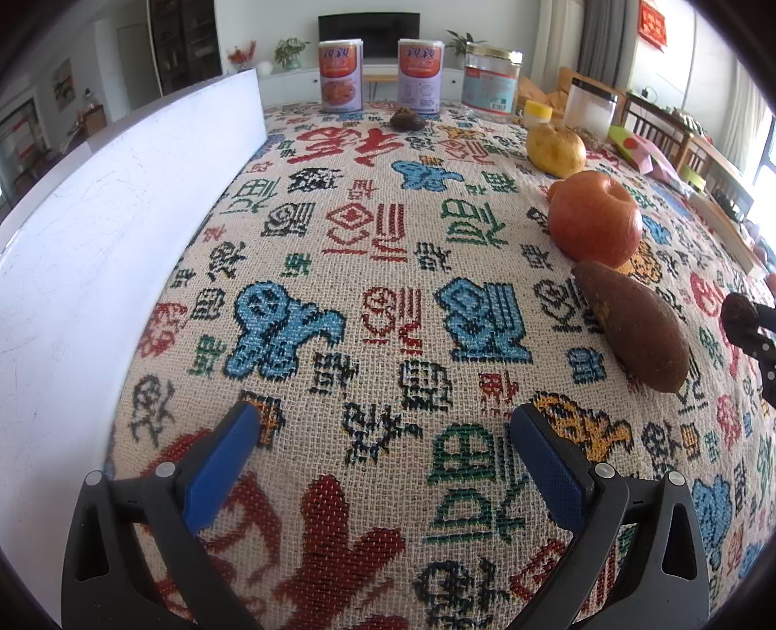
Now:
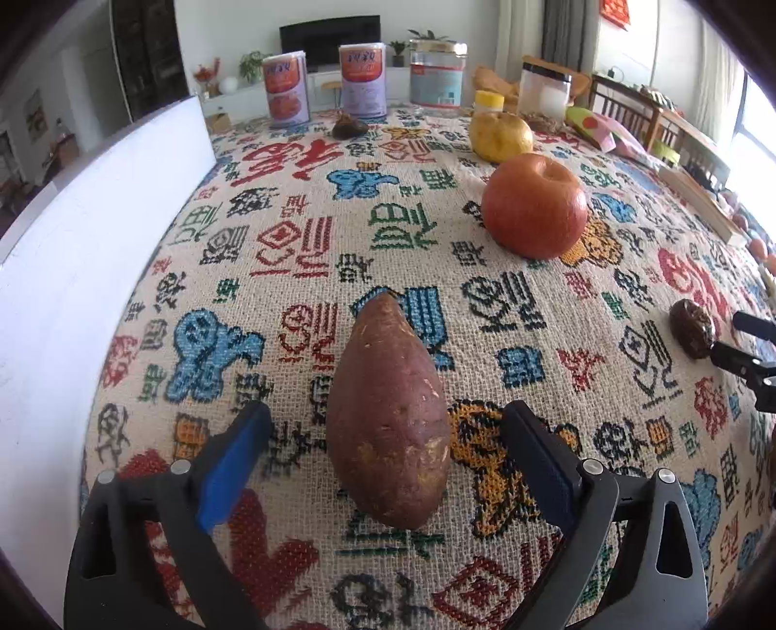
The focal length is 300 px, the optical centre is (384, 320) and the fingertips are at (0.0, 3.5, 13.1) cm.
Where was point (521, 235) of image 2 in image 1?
[586, 246]
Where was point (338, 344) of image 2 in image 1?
[424, 330]
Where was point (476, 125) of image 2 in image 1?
[534, 135]
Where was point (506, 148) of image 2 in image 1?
[562, 161]
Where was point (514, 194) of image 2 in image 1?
[584, 207]
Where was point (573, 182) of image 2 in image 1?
[632, 203]
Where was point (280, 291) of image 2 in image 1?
[358, 271]
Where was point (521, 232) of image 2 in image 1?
[586, 244]
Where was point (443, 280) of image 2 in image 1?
[517, 279]
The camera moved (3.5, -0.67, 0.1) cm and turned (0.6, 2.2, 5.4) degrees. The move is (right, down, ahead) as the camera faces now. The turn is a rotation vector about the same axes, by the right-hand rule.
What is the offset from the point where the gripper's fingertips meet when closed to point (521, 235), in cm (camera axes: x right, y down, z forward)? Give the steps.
Same point in image 1: (586, 246)
Lens distortion: too large to triangulate
Depth by eye ≈ 15.3 cm
Right of the camera ≈ 7.8 cm
Down from the camera ≈ -4.8 cm
Offset = (right, down, depth) - fingertips = (7.8, -4.8, 15.3) - (0.0, 3.5, 13.1) = (7.8, -8.3, 2.2) cm
Between the fingers? no
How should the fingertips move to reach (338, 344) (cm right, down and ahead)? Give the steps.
Same point in image 1: (424, 330)
Lens distortion: small
With the camera's turn undone = (424, 330) rotated by (-0.6, -2.2, -5.4) degrees = (413, 330)
Disparity in x = 413 - 338 = 75 px
Pixels from centre = 413 - 384 = 29 px
Depth = (focal length * move right - pixels from centre * move ahead) / disparity = (300 * 3.5 - 29 * 0.1) / 75 = (1050 - 2.9) / 75 = 1047.1 / 75 = 14.0 cm
Right of the camera = (x - centre x) * depth / focal length = (338 - 384) * 14.0 / 300 = -2.1 cm
Down from the camera = (y - centre y) * depth / focal length = (344 - 320) * 14.0 / 300 = 1.1 cm
Offset = (right, down, depth) - fingertips = (-2.1, 1.1, 14.0) - (0.0, 3.5, 13.1) = (-2.1, -2.4, 0.9) cm
Between the fingers? no
